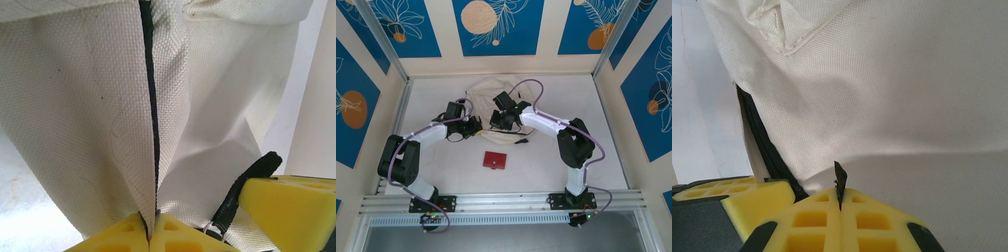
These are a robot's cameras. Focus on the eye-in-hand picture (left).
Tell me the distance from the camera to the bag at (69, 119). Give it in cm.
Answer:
9.5
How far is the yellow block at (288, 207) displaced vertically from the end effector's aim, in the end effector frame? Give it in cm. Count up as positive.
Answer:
0.5
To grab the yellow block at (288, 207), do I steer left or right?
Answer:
right
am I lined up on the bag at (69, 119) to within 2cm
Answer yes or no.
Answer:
no
